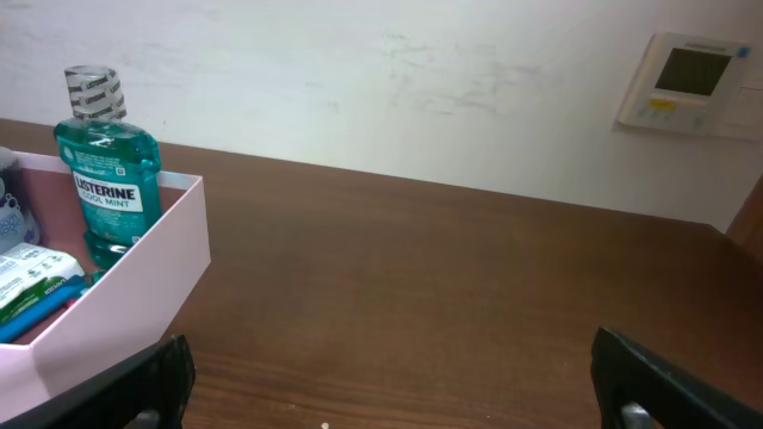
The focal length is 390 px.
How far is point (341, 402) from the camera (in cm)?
26.9
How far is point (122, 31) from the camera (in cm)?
54.8
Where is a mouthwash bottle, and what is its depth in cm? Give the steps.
Position in the image: (107, 149)
Opposite edges: (73, 172), (158, 147)
Apparent size = √((158 − 73)² + (172 − 147)²) = 89 px
Real size ≈ 6.5 cm
Distance = focal length × real size / apparent size = 390 × 6.5 / 89 = 28.5 cm
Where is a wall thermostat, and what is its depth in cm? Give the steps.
Position in the image: (687, 82)
Opposite edges: (636, 76), (737, 91)
Apparent size = √((737 − 636)² + (91 − 76)²) = 102 px
Real size ≈ 14.0 cm
Distance = focal length × real size / apparent size = 390 × 14.0 / 102 = 53.5 cm
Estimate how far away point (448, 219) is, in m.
0.529
